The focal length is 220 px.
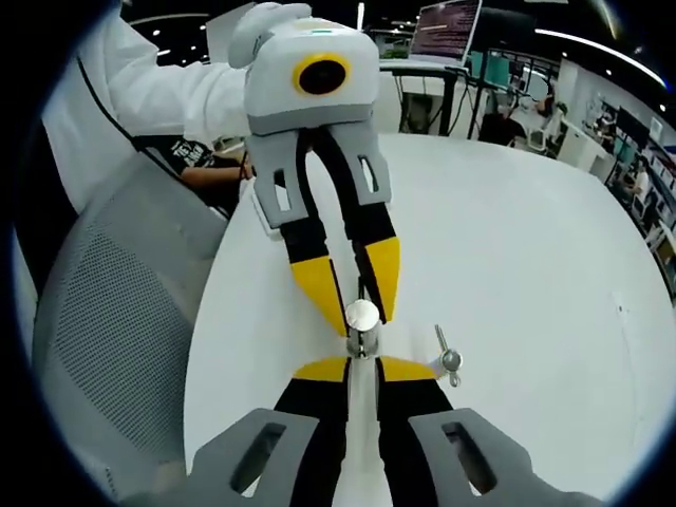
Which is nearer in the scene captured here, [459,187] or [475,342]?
[475,342]

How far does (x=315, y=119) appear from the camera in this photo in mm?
111

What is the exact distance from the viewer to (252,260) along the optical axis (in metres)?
0.23

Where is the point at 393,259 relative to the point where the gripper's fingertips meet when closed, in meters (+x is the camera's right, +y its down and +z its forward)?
(0.018, -0.061, -0.001)

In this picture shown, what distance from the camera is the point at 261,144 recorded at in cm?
11.1

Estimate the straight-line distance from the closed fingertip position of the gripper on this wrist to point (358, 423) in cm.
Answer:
6.2

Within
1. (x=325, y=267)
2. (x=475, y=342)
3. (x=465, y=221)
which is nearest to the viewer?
(x=325, y=267)

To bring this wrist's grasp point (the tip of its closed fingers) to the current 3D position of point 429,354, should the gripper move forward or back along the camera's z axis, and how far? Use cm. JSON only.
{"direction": "forward", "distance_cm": 3.9}

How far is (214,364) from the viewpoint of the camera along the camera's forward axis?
6.18 inches

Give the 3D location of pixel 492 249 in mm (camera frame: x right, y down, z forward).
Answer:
(165, -9, 230)

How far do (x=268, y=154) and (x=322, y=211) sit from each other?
16.4cm

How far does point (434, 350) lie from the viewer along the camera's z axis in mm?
166

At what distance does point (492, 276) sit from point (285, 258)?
22.5 centimetres

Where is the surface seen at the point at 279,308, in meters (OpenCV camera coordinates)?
(-0.069, 0.048, 0.195)

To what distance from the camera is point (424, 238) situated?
24.3 centimetres

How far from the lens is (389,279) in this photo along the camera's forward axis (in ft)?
0.40

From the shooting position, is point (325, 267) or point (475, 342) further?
point (475, 342)

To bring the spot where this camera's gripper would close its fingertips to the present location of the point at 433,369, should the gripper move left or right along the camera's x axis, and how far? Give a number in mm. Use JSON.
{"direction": "right", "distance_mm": 44}

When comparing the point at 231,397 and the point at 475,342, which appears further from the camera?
the point at 475,342

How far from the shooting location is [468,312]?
0.18 meters

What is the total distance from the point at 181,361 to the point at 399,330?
230mm

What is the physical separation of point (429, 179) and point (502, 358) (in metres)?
0.27

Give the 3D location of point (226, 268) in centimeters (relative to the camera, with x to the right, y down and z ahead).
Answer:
(-14.6, 1.3, 22.5)

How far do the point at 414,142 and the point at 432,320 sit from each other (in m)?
0.38

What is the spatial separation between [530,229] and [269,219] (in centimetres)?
33.4

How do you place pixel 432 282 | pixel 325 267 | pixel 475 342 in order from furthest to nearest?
pixel 432 282, pixel 475 342, pixel 325 267

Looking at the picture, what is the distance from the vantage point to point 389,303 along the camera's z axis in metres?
0.12
